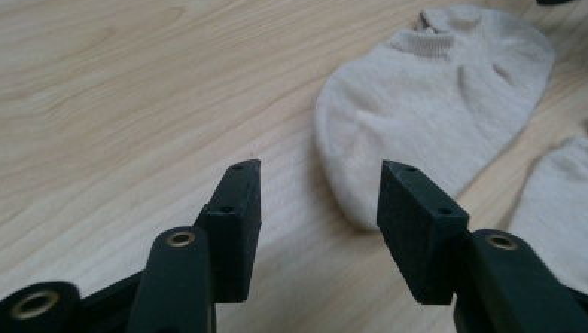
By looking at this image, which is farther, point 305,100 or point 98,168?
point 305,100

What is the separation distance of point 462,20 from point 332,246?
0.538 feet

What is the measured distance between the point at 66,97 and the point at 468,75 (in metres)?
0.213

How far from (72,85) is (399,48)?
6.98 inches

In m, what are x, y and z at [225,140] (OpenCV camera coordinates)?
(-0.032, -0.012, 0.149)

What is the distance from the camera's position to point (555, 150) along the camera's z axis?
155mm

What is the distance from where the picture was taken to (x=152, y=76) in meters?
0.168

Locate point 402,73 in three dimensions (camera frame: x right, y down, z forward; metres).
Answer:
(0.057, -0.049, 0.171)

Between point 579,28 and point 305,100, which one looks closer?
point 305,100

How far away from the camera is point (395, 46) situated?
0.617ft

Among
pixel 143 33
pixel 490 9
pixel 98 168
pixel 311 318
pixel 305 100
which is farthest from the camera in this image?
pixel 490 9

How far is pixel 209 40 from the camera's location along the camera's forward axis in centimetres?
18.6

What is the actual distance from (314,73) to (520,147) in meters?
0.109

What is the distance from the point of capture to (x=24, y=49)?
0.172 metres

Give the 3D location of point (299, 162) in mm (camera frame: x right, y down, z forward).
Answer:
(3, -2, 145)

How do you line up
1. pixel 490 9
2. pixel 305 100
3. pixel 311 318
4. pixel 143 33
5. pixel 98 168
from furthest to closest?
pixel 490 9
pixel 143 33
pixel 305 100
pixel 98 168
pixel 311 318

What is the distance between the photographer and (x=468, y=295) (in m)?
0.068

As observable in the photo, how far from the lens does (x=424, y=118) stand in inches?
6.43

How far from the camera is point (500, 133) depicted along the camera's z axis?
0.162m

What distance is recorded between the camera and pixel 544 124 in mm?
167

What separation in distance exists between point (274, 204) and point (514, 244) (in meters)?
0.086

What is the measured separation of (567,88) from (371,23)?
0.384 ft
